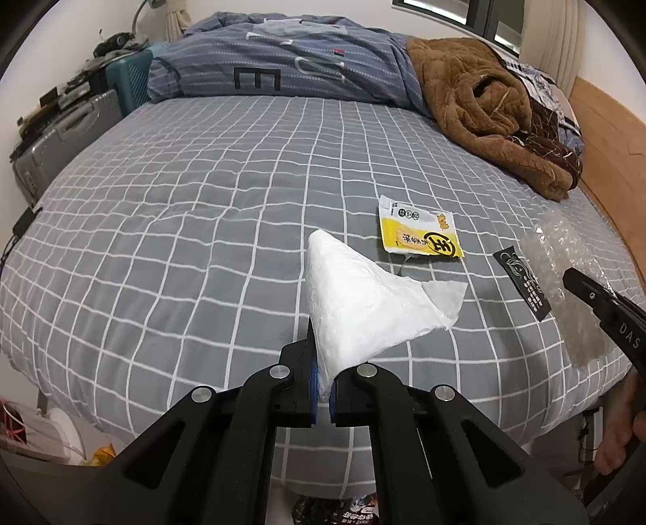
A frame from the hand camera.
Seen from the camera, the point at (192,175) lies at a depth of thirty-two centimetres.
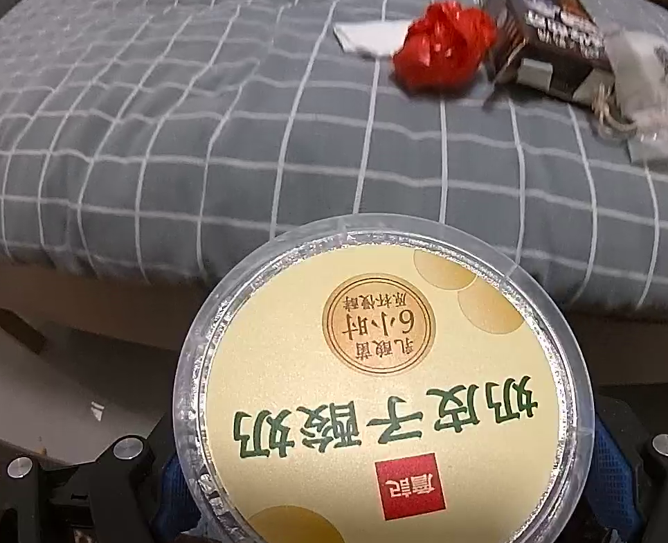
Seen from the camera, the point at (619,261) lies at a depth of twenty-two centimetres.
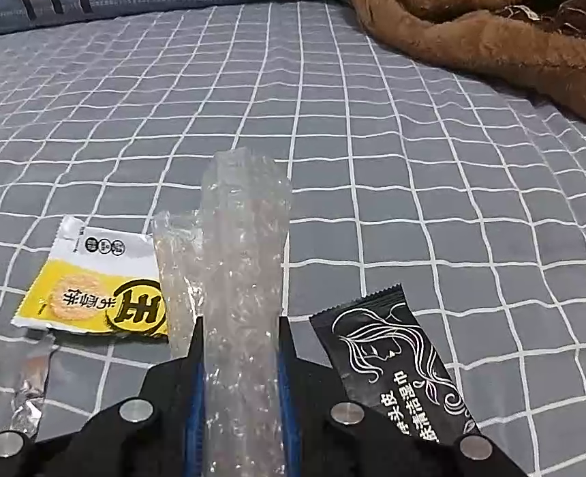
Seen from the camera, the point at (243,72) lies at a depth of forty-seven centimetres.
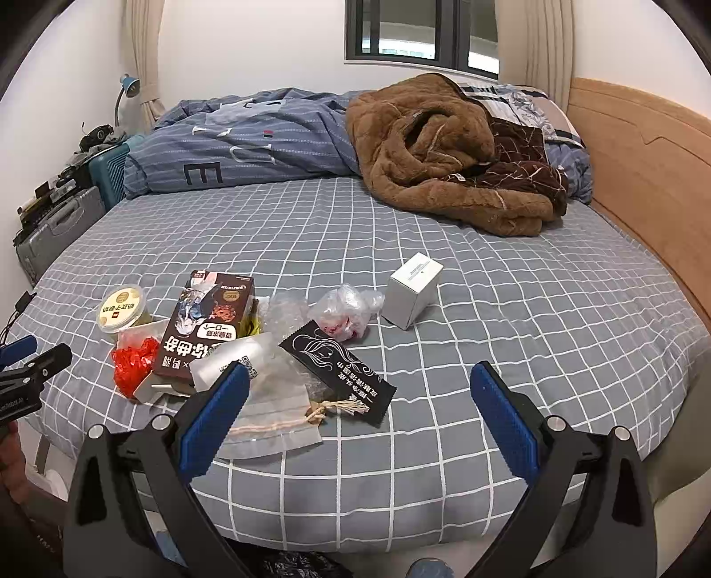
Seen from the camera, the point at (317,392) lies at a depth of twenty-four centimetres.
